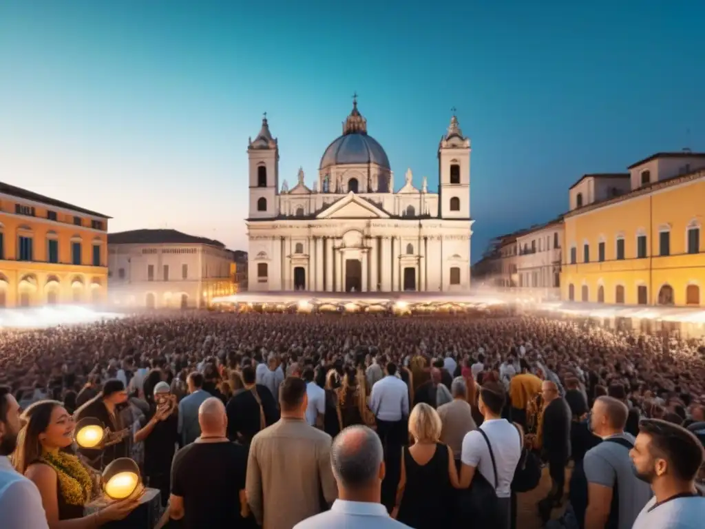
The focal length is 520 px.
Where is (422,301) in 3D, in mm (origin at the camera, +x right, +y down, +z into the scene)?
(5608, 2956, 41750)

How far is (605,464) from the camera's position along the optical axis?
11.6 feet

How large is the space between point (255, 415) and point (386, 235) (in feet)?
150

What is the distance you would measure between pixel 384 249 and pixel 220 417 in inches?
1883

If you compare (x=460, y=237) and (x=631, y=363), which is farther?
(x=460, y=237)

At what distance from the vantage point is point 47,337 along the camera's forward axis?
16.8 metres

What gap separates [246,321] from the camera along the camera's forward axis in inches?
963

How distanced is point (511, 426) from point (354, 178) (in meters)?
54.3

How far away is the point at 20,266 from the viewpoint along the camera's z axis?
31859 millimetres

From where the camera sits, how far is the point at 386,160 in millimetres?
60719

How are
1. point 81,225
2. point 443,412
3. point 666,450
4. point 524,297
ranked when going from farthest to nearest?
point 524,297 → point 81,225 → point 443,412 → point 666,450

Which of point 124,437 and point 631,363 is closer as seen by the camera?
point 124,437

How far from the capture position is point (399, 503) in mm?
3812

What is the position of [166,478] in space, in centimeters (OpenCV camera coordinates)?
(-208, 239, 582)

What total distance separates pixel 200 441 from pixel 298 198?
52379 millimetres

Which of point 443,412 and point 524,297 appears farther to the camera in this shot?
point 524,297

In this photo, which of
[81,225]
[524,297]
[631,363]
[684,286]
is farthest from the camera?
[524,297]

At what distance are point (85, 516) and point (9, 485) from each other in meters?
1.10

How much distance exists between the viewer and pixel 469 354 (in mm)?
12562

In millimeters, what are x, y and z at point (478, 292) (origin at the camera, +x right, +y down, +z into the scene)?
(11564, 2566, 47875)

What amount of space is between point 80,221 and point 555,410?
3999 centimetres

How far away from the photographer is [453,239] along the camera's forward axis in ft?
170

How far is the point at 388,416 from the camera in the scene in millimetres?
6973
